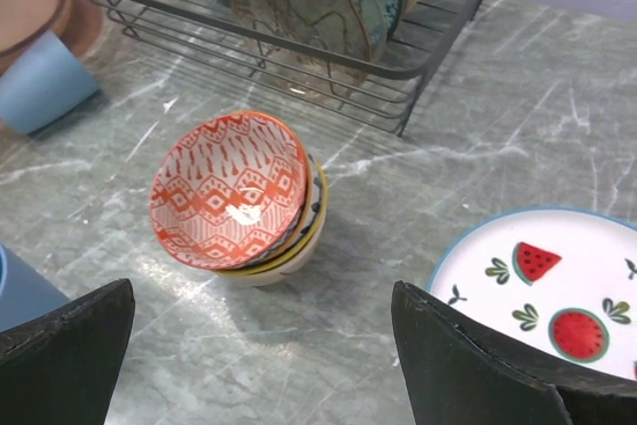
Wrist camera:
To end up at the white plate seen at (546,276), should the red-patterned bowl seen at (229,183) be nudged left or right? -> right
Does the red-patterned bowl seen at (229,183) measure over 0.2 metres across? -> no
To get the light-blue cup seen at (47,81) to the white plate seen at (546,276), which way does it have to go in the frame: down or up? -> down
